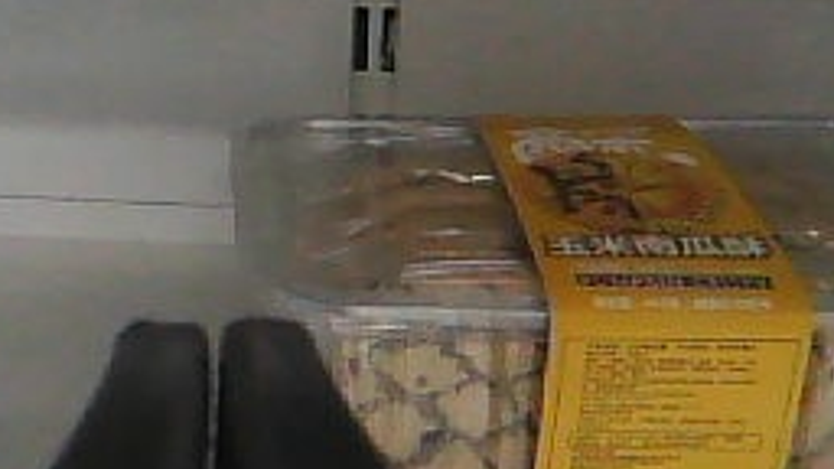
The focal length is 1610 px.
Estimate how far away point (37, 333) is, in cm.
62.0
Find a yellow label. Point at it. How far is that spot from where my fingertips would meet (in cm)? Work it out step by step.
Where the fingertips would meet: at (221, 437), depth ≈ 12.0 cm
Yellow label: at (679, 298), depth ≈ 44.9 cm
Forward = object depth - fingertip depth = 44.9 - 12.0 = 32.9 cm
Right of the fingertips ≈ 12.7 cm
Down from the fingertips ≈ 4.3 cm
Total distance = sqrt(forward^2 + right^2 + down^2) = sqrt(32.9^2 + 12.7^2 + 4.3^2) = 35.5 cm
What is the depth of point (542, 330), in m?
0.451
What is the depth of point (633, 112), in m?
0.651
